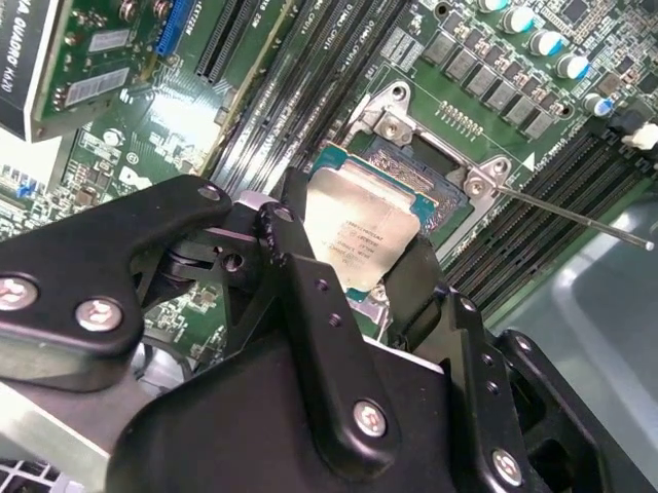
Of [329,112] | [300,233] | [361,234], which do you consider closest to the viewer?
[300,233]

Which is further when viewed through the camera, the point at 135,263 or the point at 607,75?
the point at 607,75

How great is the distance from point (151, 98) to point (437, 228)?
0.459ft

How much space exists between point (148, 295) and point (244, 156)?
9.8 cm

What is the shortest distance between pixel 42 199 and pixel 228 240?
149 mm

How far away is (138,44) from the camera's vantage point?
0.440 ft

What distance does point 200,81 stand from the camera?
0.166m

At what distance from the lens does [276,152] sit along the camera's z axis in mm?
178

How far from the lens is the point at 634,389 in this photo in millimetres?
150

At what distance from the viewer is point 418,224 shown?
0.144m

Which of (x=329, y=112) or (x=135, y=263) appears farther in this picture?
(x=329, y=112)

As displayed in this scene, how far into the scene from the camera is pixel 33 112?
10.6 cm

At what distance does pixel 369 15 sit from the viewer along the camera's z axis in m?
0.151

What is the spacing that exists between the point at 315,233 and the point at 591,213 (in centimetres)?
13.3

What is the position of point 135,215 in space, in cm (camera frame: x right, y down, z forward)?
(-3.9, -0.6, 8.3)

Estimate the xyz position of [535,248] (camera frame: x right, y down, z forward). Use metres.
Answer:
(0.102, 0.002, 0.198)

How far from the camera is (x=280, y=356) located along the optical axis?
0.239ft

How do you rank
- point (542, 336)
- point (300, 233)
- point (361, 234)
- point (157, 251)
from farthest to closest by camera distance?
point (542, 336) > point (361, 234) > point (300, 233) > point (157, 251)

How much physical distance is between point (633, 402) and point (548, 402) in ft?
0.264

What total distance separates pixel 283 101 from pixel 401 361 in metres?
0.121

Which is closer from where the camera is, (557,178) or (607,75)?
(607,75)

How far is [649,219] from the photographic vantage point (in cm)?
18.1

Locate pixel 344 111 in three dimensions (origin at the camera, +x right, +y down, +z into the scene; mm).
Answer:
(7, -56, 170)
